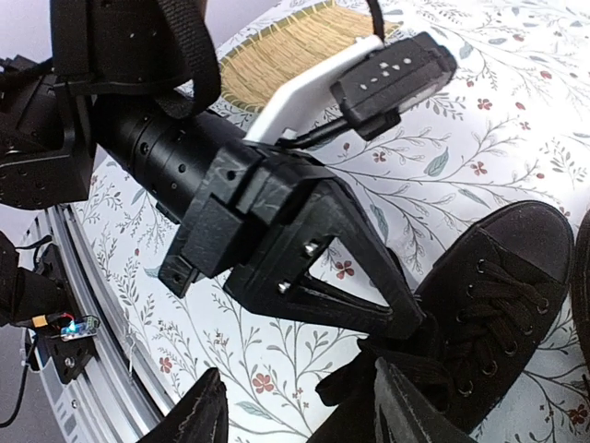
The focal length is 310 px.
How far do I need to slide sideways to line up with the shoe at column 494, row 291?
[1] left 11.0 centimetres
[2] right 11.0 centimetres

2

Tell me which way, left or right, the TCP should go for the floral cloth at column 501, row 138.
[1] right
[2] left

1

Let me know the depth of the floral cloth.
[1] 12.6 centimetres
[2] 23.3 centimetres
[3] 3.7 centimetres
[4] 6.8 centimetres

2

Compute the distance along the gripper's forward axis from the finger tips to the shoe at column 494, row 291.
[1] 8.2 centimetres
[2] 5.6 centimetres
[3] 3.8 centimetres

2

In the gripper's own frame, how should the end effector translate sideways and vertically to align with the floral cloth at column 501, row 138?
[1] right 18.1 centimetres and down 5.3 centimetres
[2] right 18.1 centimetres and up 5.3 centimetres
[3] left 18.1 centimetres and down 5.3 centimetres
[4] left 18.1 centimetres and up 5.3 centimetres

2

